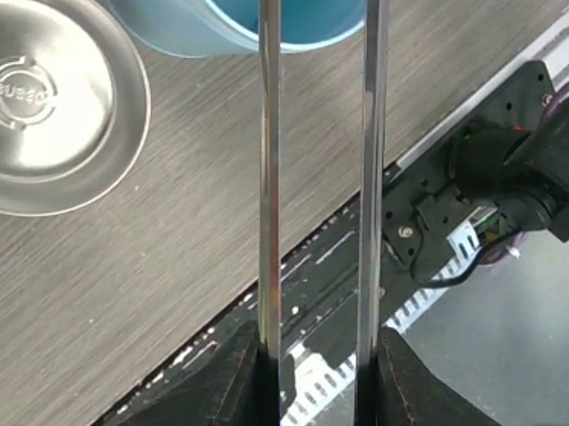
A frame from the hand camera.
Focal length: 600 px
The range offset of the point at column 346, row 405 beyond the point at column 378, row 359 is three hundred eighty-two millimetres.
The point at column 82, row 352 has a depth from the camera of three hundred ninety-eight millimetres.
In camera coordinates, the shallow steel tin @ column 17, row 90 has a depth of three hundred forty-nine millimetres.
